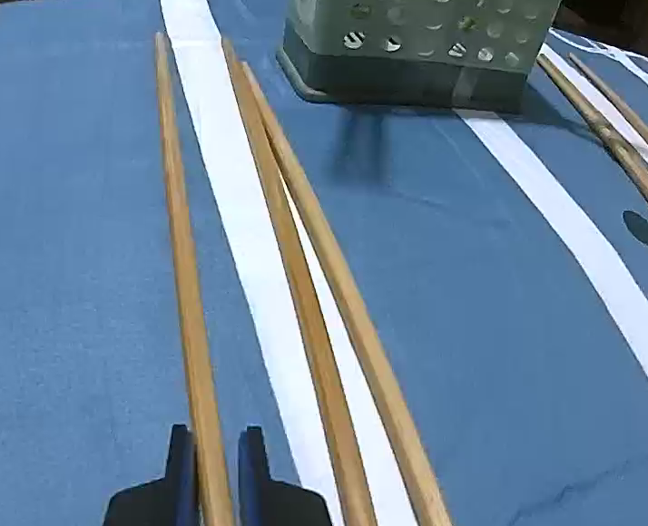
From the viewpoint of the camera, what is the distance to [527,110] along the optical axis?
11.52 inches

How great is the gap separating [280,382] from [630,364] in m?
0.125

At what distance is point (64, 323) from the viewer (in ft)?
0.455

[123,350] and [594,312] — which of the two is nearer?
[123,350]

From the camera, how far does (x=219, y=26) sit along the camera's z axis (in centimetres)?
28.8

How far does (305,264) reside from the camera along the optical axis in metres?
0.169

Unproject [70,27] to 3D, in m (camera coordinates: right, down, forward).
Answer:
(-0.133, -0.134, 0.265)

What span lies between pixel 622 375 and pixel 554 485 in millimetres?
56

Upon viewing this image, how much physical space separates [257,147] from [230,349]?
0.092m

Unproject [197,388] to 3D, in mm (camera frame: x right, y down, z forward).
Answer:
(-31, 31, 132)

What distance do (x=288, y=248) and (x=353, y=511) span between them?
0.274 ft

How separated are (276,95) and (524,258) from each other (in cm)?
12.7

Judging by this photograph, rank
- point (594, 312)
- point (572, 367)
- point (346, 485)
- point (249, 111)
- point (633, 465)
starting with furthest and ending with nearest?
point (249, 111) → point (594, 312) → point (572, 367) → point (633, 465) → point (346, 485)

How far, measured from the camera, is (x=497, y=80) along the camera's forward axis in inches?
10.60

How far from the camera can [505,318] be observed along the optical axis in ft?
0.573

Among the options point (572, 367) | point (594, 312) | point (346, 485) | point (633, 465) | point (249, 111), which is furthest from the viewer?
point (249, 111)

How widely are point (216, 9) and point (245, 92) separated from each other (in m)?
0.107

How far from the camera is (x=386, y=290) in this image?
17.2 centimetres

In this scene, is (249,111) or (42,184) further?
(249,111)

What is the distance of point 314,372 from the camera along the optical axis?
0.144 m

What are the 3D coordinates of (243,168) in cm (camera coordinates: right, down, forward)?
(-2.9, -3.5, 20.0)

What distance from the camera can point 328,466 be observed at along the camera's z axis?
127mm
